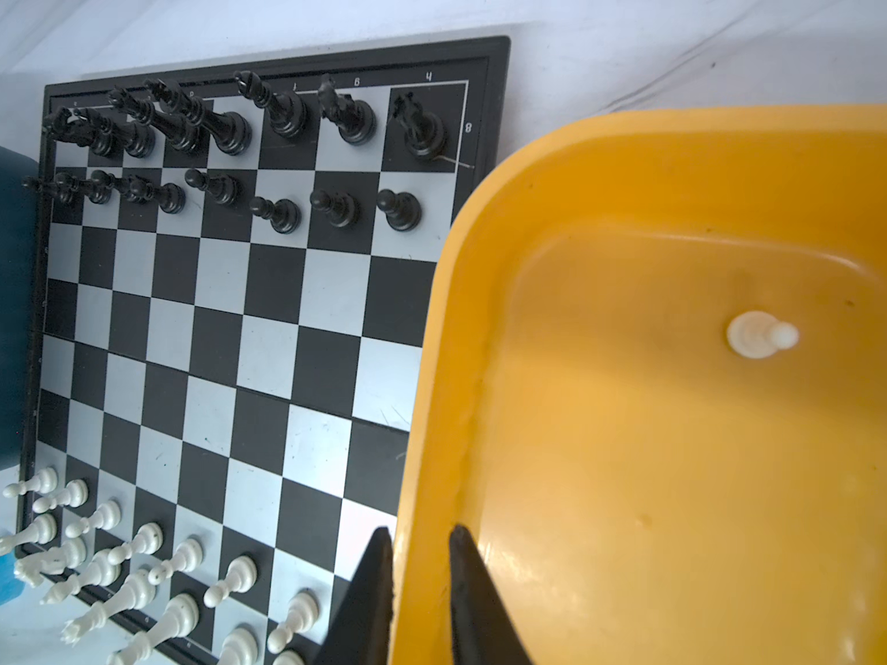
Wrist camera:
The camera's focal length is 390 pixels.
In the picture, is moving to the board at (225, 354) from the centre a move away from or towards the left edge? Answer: Towards.
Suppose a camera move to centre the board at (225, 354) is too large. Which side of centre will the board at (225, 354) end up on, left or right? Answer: Right.
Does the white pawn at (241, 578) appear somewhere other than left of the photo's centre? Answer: No.
